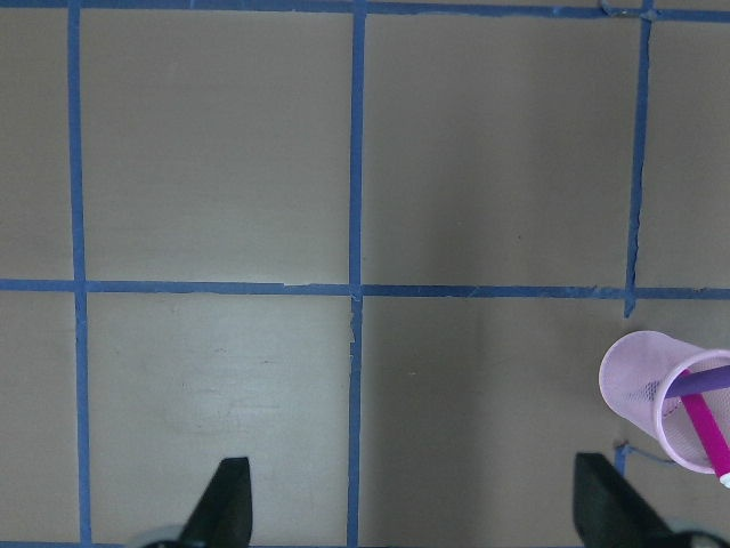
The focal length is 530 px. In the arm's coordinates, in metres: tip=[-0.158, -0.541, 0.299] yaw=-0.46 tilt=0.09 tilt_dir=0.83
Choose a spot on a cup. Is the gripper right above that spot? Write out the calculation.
Cup: pixel (634, 378)
Where the gripper would land: (377, 330)
Offset right in the image: about 0.198 m
Offset up in the image: about -0.035 m
Image right, in the arm's axes = (cos(yaw), sin(yaw)) = (cos(-0.46), sin(-0.46)) = (0.896, -0.444)
Image up, in the arm's axes = (-sin(yaw), cos(yaw)) = (0.444, 0.896)
Move = offset right * image right + offset up * image up = 0.198 * (0.896, -0.444) + (-0.035) * (0.444, 0.896) = (0.162, -0.119) m
Goal = tip + move = (-0.158, -0.541) + (0.162, -0.119) = (0.004, -0.660) m
Distance to move = sqrt(0.162^2 + (-0.119)^2) = 0.201 m
Lined up (within 0.02 m)? 0.201 >= 0.02, so no
